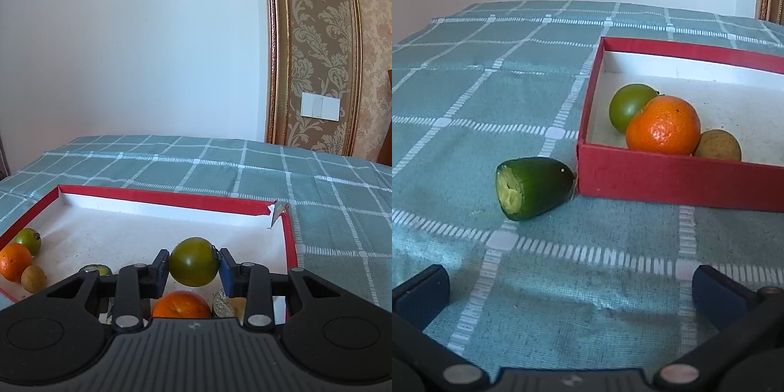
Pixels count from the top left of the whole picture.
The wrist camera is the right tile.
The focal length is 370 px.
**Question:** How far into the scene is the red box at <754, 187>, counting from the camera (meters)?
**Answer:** About 0.179 meters.

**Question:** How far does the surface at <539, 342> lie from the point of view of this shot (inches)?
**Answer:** About 5.3 inches.

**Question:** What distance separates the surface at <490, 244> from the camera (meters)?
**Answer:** About 0.172 meters.

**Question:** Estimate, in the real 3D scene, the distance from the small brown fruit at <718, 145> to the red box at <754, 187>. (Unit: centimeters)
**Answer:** About 3.3 centimeters.

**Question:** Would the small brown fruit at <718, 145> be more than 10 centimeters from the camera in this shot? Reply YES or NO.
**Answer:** YES.

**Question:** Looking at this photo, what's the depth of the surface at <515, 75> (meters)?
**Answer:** About 0.330 meters.

